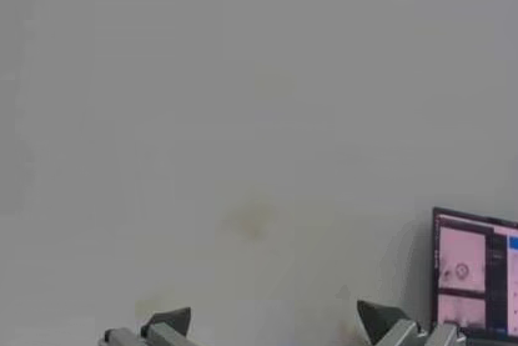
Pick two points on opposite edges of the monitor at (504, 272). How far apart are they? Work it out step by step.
Real span ≈ 23.2 cm
Endpoints: (497, 338), (510, 221)
Span in pixels = √((510 − 497)² + (338 − 221)²) = 118 px
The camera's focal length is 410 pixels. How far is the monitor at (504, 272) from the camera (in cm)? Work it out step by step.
Depth = focal length × real span / span in pixels = 410 × 23.2 / 118 = 80.6 cm
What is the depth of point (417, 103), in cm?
81.2
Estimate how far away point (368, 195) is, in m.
0.803
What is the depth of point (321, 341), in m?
0.804
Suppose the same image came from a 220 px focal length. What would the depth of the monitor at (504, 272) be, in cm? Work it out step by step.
Depth = focal length × real span / span in pixels = 220 × 23.2 / 118 = 43.3 cm
